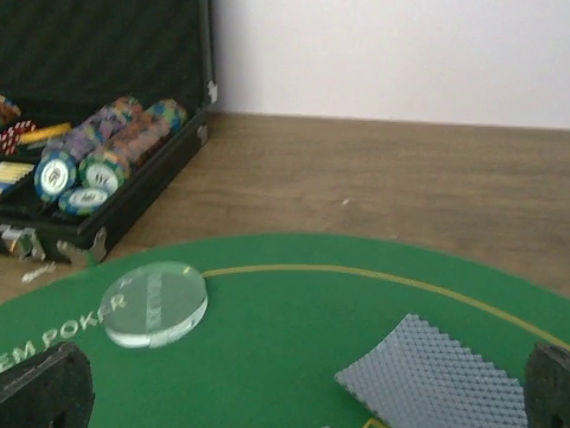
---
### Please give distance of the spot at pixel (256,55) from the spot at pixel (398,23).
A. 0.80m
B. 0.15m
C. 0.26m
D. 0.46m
B

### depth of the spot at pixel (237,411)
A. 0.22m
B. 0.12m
A

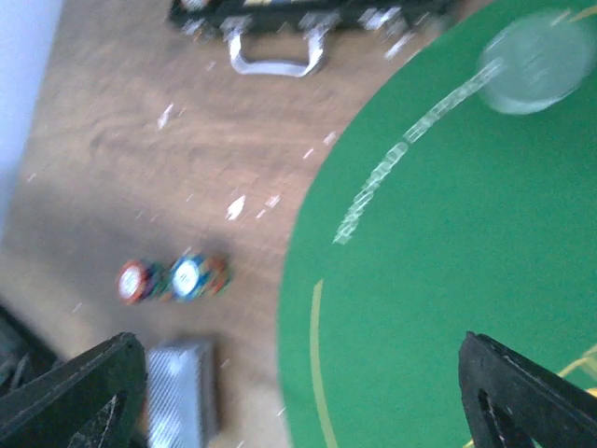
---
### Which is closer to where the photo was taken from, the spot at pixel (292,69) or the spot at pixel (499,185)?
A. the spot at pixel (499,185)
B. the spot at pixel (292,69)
A

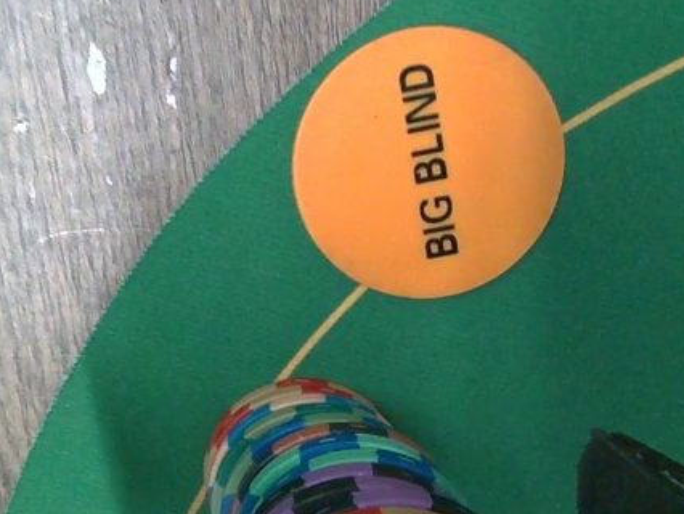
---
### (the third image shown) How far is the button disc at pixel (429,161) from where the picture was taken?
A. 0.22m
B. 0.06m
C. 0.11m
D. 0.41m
C

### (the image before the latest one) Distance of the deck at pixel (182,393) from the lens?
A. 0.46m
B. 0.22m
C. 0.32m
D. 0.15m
C

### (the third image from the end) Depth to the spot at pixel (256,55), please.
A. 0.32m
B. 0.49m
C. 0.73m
B

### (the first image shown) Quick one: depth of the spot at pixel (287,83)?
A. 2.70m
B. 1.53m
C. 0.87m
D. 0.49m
D

